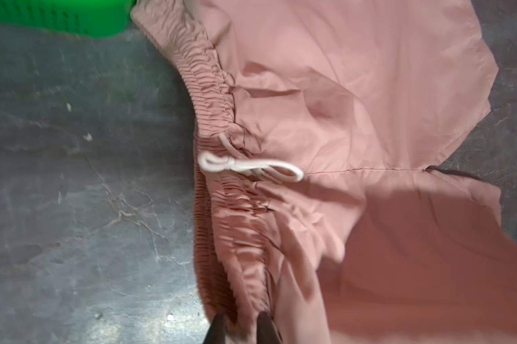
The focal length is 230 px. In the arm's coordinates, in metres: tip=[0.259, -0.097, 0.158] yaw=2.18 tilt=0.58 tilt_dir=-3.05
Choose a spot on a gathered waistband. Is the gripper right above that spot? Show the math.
Gathered waistband: pixel (214, 88)
Where the gripper would land: (231, 313)
Error right in the image ≈ 0.010 m, after correcting for the viewing angle (in raw pixels, the point is left of the landing spot)
Error up in the image ≈ 0.139 m
Image right, in the arm's axes = (cos(yaw), sin(yaw)) = (cos(2.18), sin(2.18)) = (-0.572, 0.820)
Image up, in the arm's axes = (-sin(yaw), cos(yaw)) = (-0.820, -0.572)
Move = error right × image right + error up × image up = 0.010 × (-0.572, 0.820) + 0.139 × (-0.820, -0.572) = (-0.120, -0.071) m
Target = tip + move = (0.259, -0.097) + (-0.120, -0.071) = (0.139, -0.168) m
Length of the move = √((-0.120)² + (-0.071)²) = 0.139 m
Lined up (within 0.02 m)? 0.139 ≥ 0.02, so no
